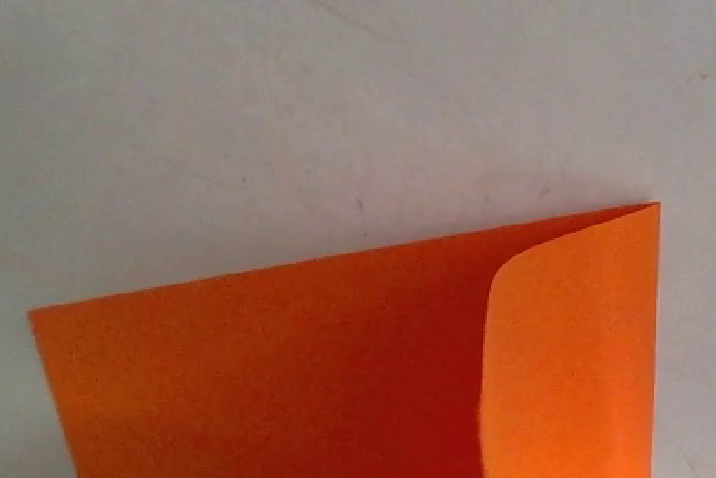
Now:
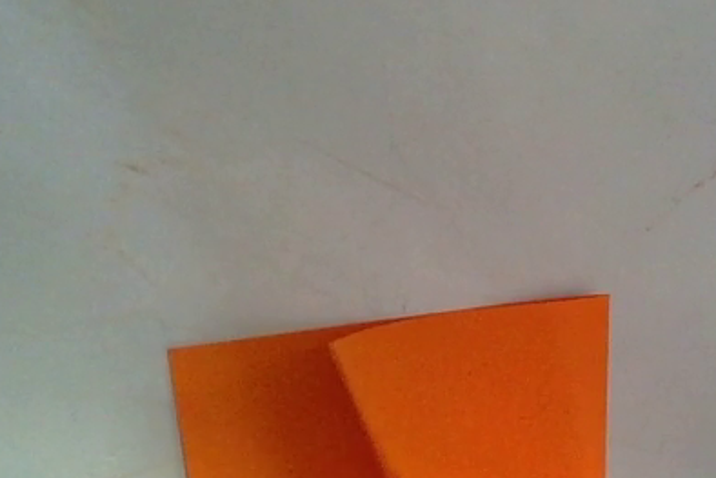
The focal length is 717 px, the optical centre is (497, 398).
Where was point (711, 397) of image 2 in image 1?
out of view
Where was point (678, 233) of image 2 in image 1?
out of view
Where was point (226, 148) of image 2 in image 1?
out of view
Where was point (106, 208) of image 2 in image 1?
out of view
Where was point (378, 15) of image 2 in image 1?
out of view
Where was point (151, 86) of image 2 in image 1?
out of view
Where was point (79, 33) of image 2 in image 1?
out of view
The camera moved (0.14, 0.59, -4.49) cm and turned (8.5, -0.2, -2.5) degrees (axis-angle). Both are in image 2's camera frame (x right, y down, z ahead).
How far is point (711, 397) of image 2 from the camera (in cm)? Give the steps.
Match in image 1: out of view, so can't triangulate
Estimated depth ≈ 20.7 cm
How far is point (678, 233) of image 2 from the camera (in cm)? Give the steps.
Match in image 1: out of view, so can't triangulate
Estimated depth ≈ 18.5 cm
